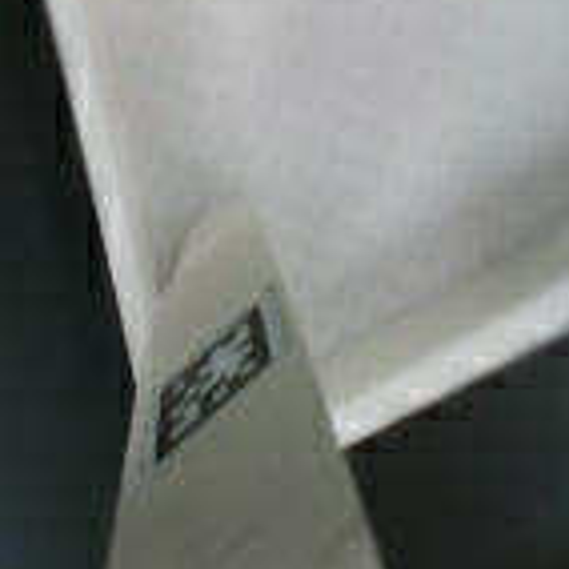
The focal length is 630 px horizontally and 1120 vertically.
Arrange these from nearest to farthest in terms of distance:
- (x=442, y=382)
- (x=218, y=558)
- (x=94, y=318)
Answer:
(x=218, y=558)
(x=442, y=382)
(x=94, y=318)

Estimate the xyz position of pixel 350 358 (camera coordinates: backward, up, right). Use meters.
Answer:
(-0.192, -0.013, 0.020)

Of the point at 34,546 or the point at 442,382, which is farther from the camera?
the point at 34,546

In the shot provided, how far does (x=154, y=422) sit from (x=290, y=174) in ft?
0.285

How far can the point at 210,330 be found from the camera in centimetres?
11.7

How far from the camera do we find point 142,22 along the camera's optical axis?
175 millimetres

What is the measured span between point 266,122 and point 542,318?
0.268 feet

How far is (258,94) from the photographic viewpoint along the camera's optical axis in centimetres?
18.1

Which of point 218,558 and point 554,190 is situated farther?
point 554,190

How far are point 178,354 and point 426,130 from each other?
0.099m

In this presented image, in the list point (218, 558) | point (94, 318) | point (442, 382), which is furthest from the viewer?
point (94, 318)

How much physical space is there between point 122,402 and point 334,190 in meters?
0.074

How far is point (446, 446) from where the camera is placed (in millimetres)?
203

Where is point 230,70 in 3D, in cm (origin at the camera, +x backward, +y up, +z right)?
(-17.9, 3.4, -1.5)

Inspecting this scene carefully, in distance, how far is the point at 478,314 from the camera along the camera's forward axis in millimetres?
180

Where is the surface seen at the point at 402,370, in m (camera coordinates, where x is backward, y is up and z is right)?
(-0.173, -0.013, 0.032)

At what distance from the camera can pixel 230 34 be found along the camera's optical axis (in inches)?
7.01

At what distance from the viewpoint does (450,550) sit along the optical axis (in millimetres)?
208

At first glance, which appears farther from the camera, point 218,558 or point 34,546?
point 34,546

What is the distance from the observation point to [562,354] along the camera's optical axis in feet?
0.666

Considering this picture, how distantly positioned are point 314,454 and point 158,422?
0.123 ft

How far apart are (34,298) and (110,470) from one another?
0.123 feet

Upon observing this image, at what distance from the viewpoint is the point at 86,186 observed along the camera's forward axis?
0.182 meters
